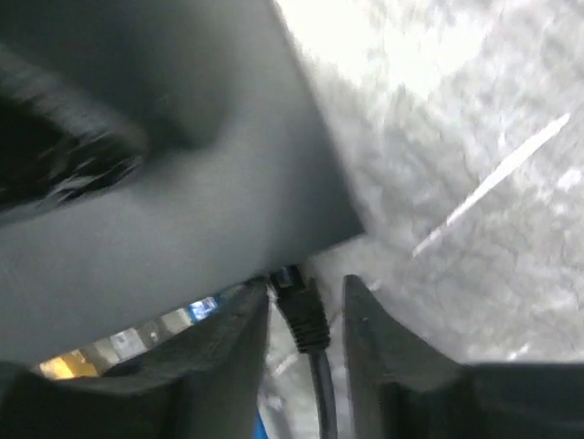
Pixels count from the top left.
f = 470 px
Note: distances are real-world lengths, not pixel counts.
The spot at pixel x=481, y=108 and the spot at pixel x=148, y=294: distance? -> 116mm
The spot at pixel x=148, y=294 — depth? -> 143mm
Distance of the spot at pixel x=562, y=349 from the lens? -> 155mm
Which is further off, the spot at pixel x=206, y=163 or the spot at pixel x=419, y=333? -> the spot at pixel x=419, y=333
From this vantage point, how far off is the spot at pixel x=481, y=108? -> 138mm
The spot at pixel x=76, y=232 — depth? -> 141mm
